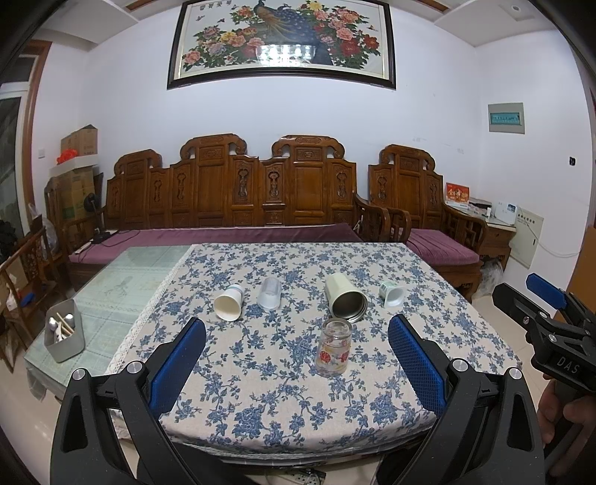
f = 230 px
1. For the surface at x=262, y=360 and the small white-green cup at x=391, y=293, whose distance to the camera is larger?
small white-green cup at x=391, y=293
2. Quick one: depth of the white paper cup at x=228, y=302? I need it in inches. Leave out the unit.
20
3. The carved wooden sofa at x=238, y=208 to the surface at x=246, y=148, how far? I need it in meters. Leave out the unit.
0.45
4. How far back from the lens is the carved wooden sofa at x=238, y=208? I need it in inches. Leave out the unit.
62
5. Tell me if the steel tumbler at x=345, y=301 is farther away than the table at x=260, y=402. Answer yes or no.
yes
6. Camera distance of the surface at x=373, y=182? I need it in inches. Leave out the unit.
64
